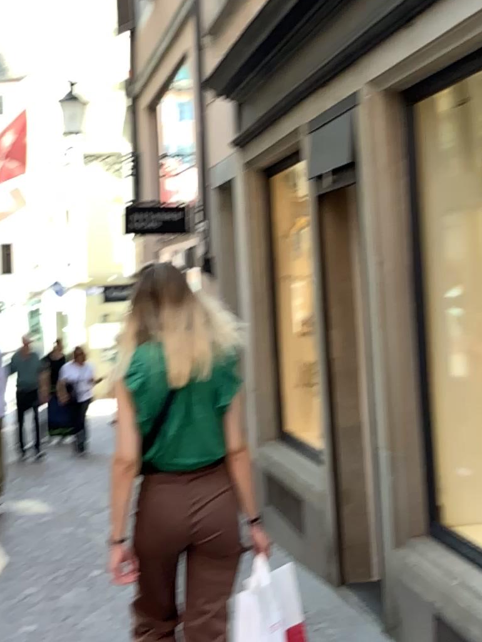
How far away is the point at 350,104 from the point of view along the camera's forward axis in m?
4.67

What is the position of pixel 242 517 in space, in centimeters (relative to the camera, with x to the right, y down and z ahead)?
(1, 61, 321)

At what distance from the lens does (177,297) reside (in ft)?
10.4

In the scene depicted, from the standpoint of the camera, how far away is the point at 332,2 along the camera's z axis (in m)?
4.72

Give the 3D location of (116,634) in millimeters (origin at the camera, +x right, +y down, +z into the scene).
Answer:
(-588, 1477, 4948)

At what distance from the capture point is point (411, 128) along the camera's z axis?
4.49m

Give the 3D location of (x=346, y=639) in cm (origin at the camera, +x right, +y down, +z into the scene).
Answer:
(47, 140, 459)

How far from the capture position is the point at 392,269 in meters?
4.53

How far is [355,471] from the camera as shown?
4.93 m

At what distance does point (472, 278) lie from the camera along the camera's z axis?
4.55 meters

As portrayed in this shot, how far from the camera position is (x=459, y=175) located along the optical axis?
4529 mm

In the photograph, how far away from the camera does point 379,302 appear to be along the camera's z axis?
14.9 feet
